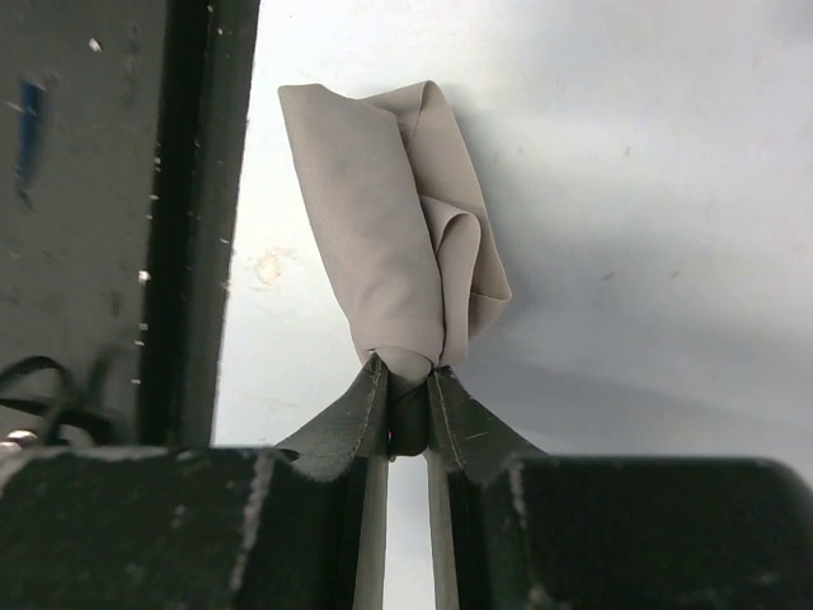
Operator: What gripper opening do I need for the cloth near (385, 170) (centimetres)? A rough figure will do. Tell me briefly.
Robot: In reality, the cloth near (385, 170) is 5 centimetres wide.
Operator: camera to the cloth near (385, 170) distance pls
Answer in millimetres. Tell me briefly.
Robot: The cloth near (385, 170) lies at roughly 134 millimetres from the camera.
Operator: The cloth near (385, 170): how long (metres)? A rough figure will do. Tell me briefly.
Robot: Tip to tip, the cloth near (385, 170) measures about 0.08 metres.
